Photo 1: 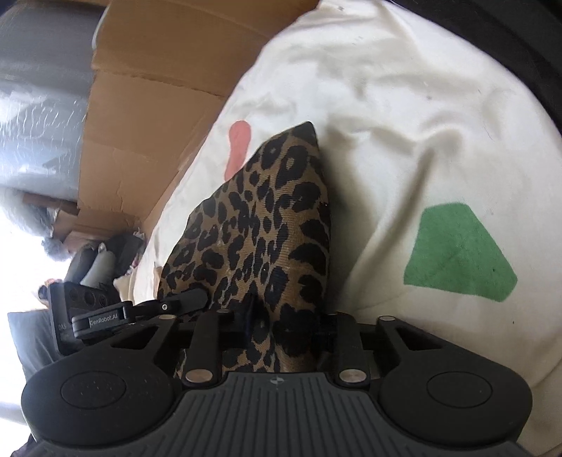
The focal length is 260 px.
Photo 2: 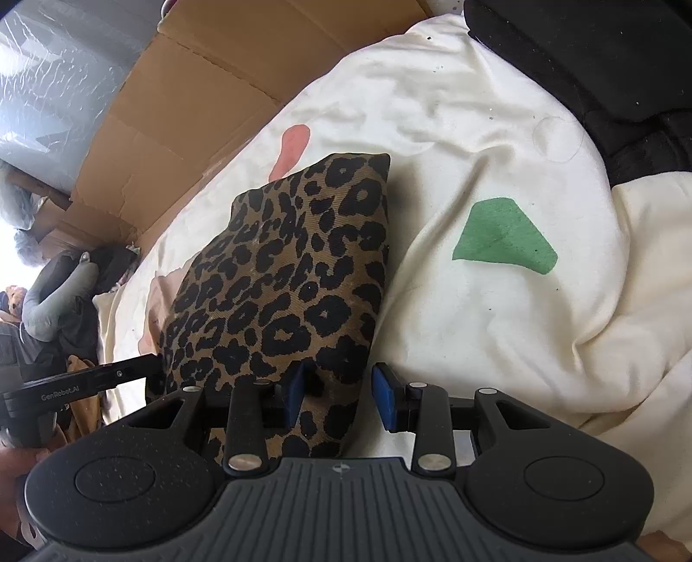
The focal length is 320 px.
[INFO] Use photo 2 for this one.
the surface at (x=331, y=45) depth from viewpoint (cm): 30.4
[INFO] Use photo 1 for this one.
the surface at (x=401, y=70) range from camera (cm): 12.2
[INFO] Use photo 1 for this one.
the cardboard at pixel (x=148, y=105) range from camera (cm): 34.2
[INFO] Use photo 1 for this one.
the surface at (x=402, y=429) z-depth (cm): 3.8
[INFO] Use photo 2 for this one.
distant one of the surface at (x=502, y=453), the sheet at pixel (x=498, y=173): sheet at pixel (x=498, y=173)
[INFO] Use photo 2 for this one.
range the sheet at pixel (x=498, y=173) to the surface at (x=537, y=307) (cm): 8.1
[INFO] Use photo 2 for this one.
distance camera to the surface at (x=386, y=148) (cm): 22.4
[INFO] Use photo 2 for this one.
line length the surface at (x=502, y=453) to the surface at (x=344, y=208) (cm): 13.0
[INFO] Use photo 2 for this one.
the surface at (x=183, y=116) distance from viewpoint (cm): 39.7
